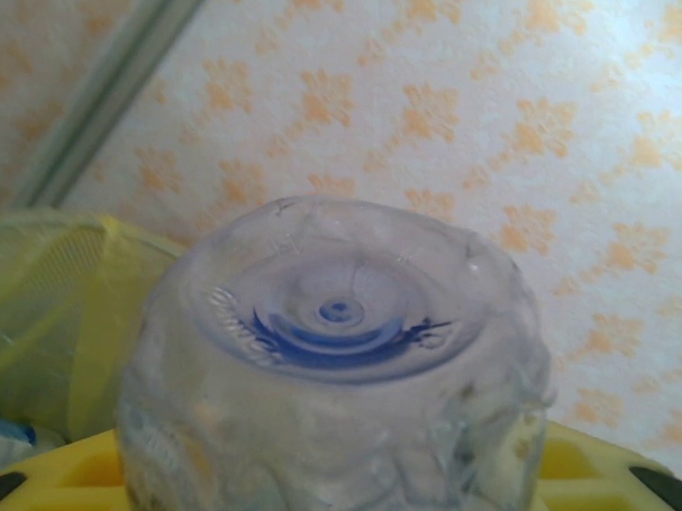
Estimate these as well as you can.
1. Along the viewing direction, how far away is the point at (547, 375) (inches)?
Roughly 18 inches
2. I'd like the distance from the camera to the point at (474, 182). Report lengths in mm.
Roughly 405 millimeters
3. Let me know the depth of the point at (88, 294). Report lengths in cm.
Roughly 31 centimeters
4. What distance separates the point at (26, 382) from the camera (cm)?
Roughly 36 centimeters
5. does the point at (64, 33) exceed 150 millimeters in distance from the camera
Yes
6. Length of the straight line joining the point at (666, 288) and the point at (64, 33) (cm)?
Roughly 55 centimeters
